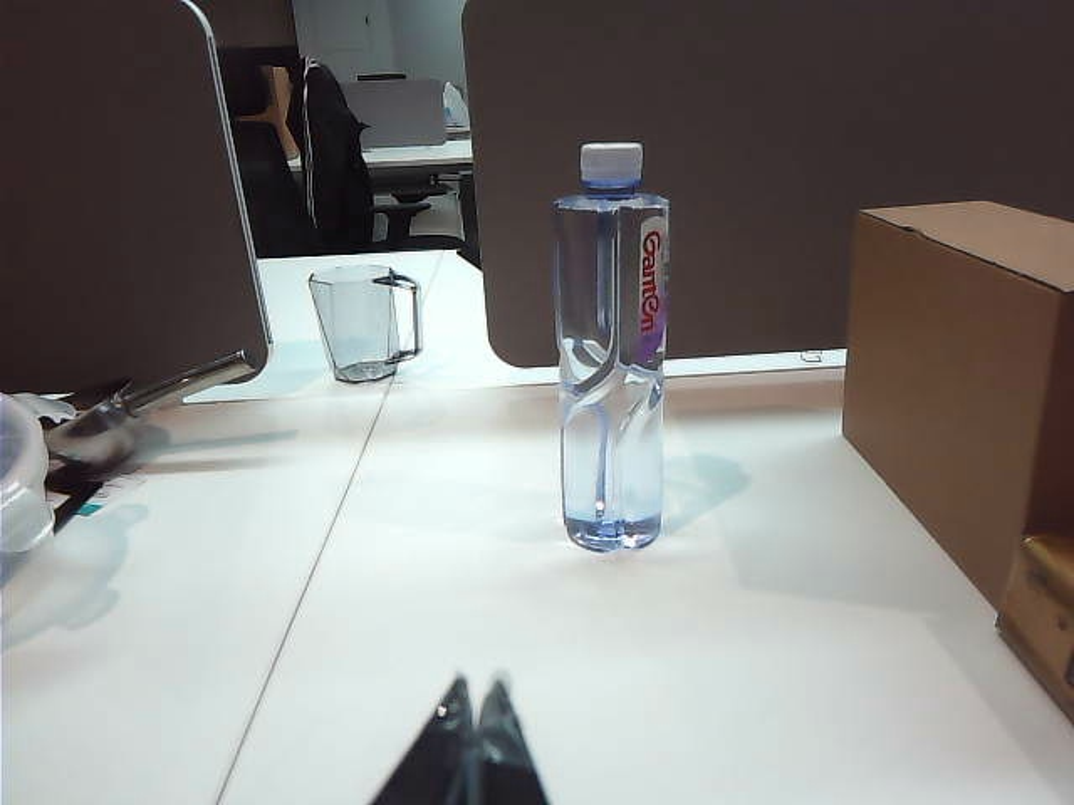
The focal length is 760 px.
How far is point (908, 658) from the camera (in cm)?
37.0
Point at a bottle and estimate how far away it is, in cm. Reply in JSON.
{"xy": [609, 227], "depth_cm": 39.1}
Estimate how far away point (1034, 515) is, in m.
0.365
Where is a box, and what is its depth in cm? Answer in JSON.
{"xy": [960, 359], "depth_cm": 41.4}
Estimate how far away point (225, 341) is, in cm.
69.4
